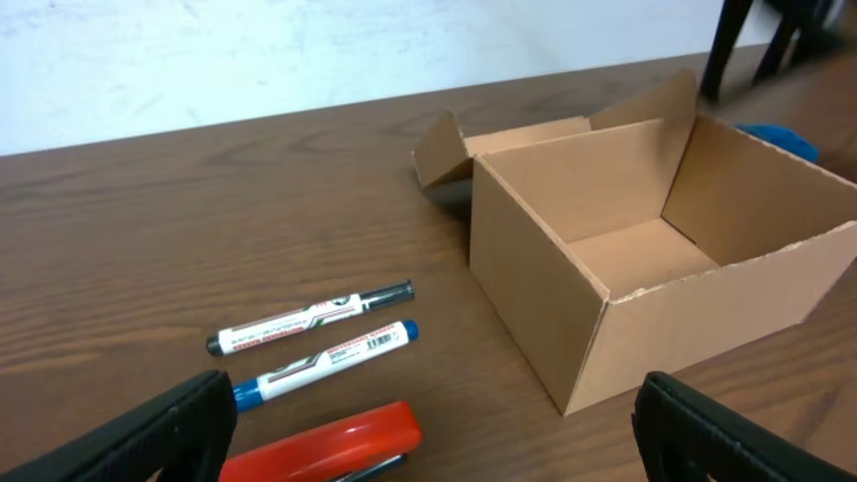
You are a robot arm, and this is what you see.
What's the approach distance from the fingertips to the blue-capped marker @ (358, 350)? 14.3 centimeters
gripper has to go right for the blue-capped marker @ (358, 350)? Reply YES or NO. NO
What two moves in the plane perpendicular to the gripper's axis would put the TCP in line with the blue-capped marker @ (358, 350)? left 4.5 centimeters and down 10.8 centimeters
